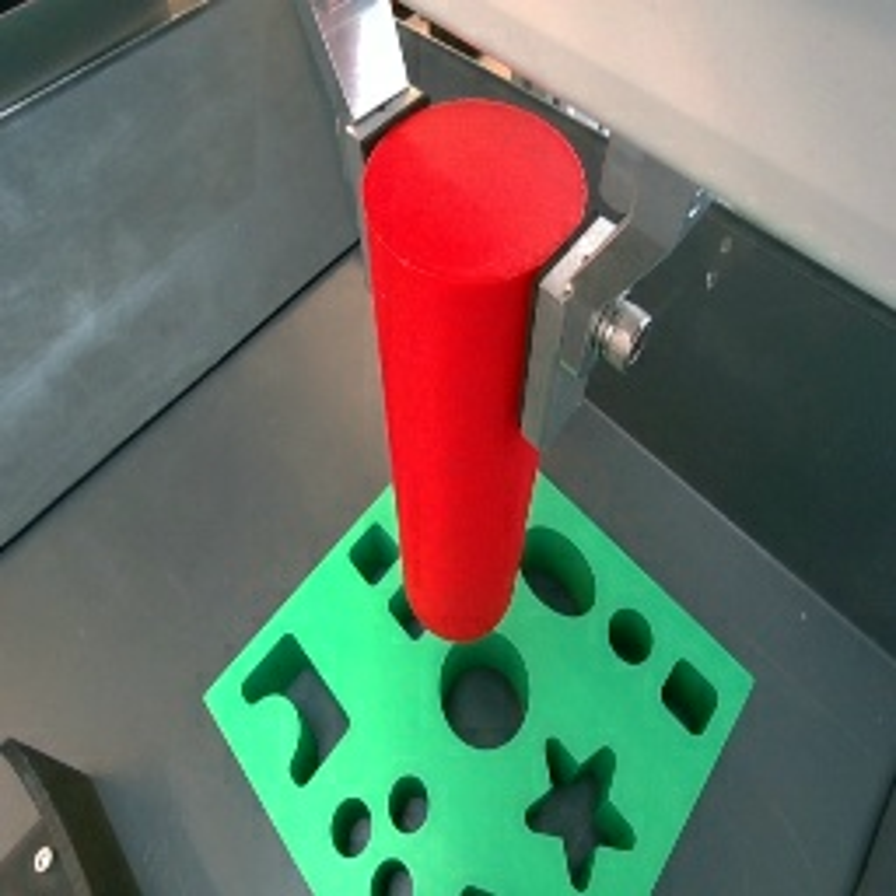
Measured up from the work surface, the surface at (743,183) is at 32 cm.
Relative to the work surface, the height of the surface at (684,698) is 2 cm.
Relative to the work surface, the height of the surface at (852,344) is 14 cm.
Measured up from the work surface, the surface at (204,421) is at 0 cm.
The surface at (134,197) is 9 cm above the work surface.
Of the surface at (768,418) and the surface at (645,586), the surface at (768,418) is higher.
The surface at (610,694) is 5 cm above the work surface.
